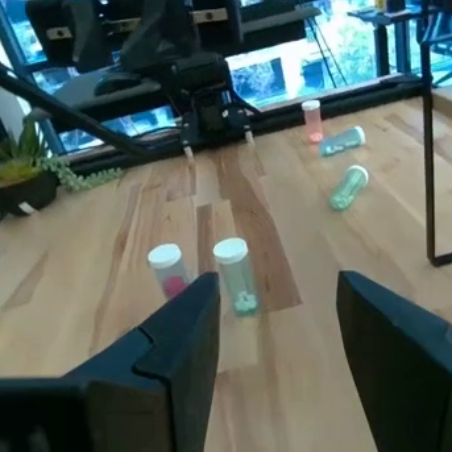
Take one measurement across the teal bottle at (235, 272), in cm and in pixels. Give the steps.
Actual size ≈ 6.7 cm
Edge pixels: (227, 239), (246, 315)
Apparent size = √((246 - 227)² + (315 - 239)²) = 78 px
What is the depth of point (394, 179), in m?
0.502
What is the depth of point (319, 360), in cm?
29.8
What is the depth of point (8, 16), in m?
3.161
